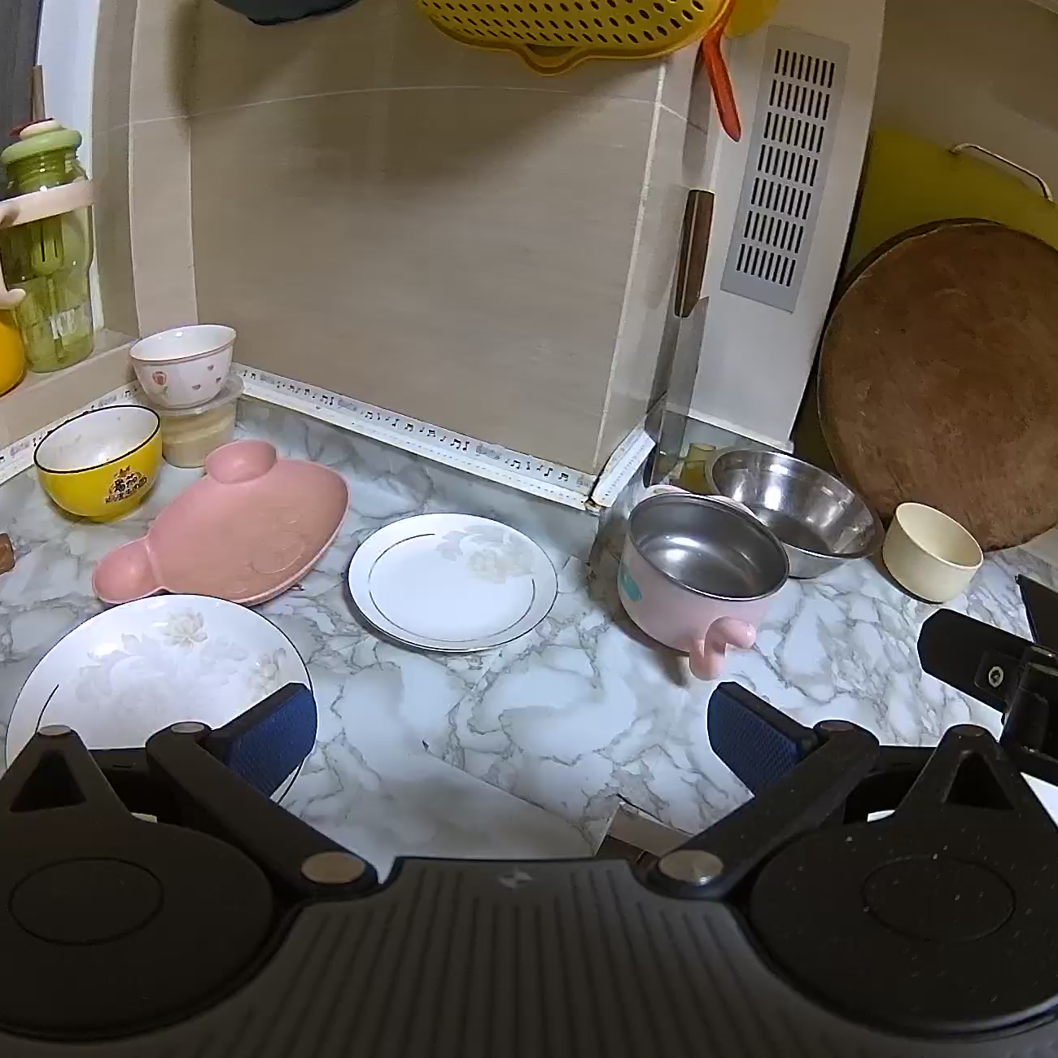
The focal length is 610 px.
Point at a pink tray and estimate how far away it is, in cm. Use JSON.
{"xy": [231, 534], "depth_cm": 48.4}
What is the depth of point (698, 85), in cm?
36.7
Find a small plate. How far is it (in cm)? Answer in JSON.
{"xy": [452, 583], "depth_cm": 47.0}
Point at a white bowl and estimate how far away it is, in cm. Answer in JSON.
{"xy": [182, 362], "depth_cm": 48.3}
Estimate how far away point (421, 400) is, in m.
0.517
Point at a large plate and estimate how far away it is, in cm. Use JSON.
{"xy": [154, 675], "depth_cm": 35.3}
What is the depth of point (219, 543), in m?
0.472
